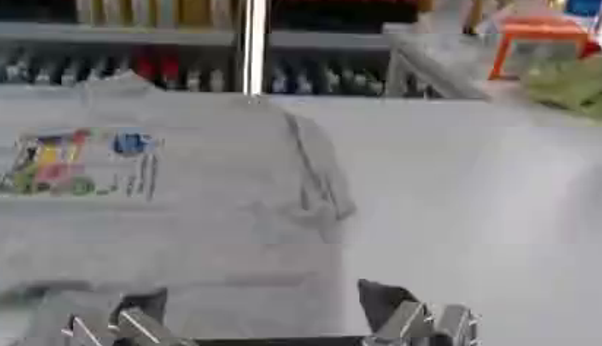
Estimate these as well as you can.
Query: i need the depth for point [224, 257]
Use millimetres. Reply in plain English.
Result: The depth of point [224, 257] is 329 millimetres.
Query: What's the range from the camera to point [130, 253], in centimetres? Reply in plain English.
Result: In this image, the depth of point [130, 253] is roughly 32.1 centimetres.
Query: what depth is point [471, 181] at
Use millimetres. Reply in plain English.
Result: Point [471, 181] is at a depth of 477 millimetres.
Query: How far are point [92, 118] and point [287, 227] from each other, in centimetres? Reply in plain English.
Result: The segment joining point [92, 118] and point [287, 227] has a length of 26.9 centimetres.
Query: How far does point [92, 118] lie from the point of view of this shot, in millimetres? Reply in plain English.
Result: Relative to the camera, point [92, 118] sits at a depth of 503 millimetres.
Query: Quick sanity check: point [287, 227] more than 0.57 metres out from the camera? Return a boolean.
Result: false
